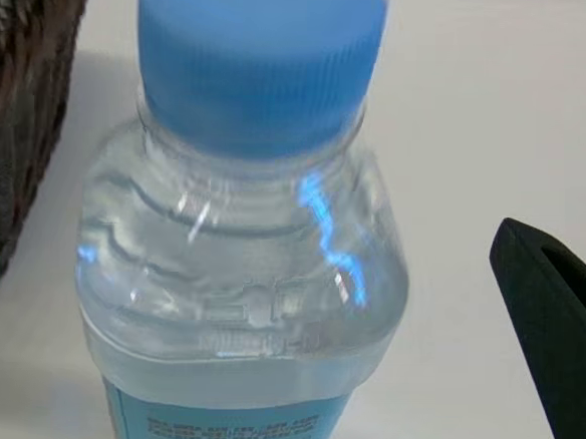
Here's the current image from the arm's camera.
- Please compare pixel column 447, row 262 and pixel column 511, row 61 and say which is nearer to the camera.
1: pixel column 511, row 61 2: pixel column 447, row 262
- 2
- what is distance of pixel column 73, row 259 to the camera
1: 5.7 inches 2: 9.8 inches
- 2
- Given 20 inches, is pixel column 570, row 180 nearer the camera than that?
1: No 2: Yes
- 2
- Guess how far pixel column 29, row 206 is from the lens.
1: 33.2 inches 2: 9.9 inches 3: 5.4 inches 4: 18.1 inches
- 2
